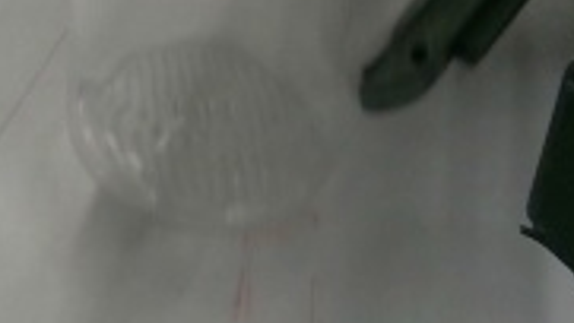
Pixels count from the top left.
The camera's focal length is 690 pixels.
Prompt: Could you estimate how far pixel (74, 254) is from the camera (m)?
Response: Around 0.199 m.

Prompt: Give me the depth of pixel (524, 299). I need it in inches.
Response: Pixel (524, 299) sits about 9.2 in away.

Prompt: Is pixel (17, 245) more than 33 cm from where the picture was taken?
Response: Nope.

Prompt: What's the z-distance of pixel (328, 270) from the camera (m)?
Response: It's 0.219 m away.

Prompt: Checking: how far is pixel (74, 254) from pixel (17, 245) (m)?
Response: They're about 0.017 m apart.

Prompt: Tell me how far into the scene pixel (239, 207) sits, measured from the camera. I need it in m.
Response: 0.218 m, roughly.

